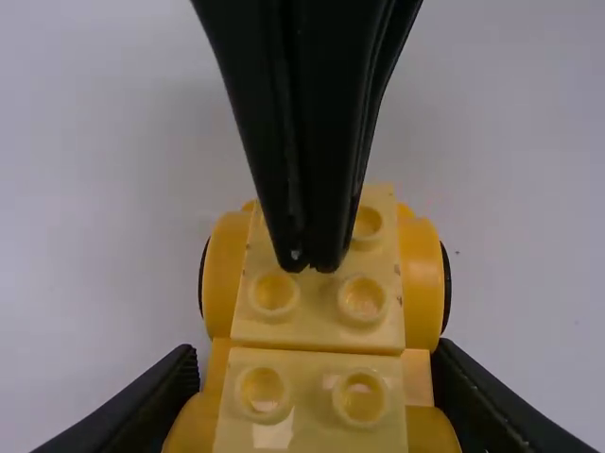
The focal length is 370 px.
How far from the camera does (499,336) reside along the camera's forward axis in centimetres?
10.6

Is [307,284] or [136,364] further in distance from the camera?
[136,364]

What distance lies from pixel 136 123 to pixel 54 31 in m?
0.092

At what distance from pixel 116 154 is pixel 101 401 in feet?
0.303

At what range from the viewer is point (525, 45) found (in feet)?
0.567

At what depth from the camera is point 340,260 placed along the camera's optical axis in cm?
7.0

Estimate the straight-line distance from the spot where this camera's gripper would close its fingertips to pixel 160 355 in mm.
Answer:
46

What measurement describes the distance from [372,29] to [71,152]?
14.7cm

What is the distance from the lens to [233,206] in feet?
0.432

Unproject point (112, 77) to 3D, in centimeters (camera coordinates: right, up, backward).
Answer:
(-9.3, 7.1, -17.1)

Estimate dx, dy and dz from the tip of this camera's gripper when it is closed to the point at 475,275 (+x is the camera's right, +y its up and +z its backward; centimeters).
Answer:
(5.1, 2.0, -2.1)

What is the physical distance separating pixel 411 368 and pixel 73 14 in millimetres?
243

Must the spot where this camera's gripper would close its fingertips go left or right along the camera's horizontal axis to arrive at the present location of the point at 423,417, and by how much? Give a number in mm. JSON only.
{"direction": "right", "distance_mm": 21}

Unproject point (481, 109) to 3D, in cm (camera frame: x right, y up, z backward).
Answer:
(7.1, 5.1, -15.3)

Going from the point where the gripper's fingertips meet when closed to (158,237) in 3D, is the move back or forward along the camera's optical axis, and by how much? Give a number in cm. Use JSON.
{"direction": "forward", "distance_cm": 3.1}

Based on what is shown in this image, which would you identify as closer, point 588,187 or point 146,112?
point 588,187

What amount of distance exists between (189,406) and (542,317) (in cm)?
10.0

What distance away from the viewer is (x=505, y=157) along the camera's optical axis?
0.456 ft

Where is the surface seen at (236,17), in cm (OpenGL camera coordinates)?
(-0.9, 2.5, -4.3)

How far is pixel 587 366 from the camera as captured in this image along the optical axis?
0.331 ft

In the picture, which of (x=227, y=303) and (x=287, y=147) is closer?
(x=287, y=147)

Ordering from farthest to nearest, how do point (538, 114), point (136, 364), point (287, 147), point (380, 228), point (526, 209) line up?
point (538, 114) → point (526, 209) → point (136, 364) → point (380, 228) → point (287, 147)

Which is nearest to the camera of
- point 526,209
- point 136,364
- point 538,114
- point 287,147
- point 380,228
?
point 287,147

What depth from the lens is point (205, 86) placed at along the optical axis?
165mm

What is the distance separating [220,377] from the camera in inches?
3.05

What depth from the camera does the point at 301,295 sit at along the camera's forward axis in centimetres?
7.0
